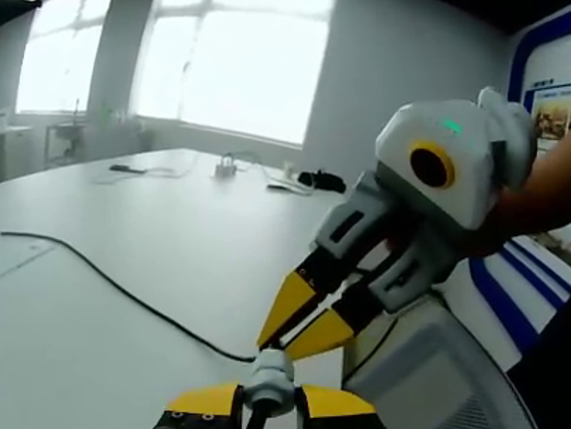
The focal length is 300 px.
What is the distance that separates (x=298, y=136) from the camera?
2.57m

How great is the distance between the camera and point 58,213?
628 millimetres

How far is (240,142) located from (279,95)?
545 mm

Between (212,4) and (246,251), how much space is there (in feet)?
9.38

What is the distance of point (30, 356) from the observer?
234 mm

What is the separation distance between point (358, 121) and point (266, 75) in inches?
35.59

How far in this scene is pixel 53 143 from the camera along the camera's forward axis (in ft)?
8.50

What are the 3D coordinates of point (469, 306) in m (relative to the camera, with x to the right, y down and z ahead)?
(1.383, 0.631, 1.842)

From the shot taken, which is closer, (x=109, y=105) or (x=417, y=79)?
(x=417, y=79)

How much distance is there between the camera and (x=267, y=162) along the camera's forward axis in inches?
103.14

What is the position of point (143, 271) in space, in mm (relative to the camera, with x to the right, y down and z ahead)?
(-258, 98, 494)

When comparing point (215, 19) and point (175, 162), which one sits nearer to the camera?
point (175, 162)

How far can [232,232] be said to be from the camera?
0.77 metres

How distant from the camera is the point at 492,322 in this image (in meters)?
1.53

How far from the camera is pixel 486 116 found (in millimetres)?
132

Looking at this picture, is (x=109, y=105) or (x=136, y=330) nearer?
(x=136, y=330)

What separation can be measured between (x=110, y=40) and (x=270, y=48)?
1.92 m
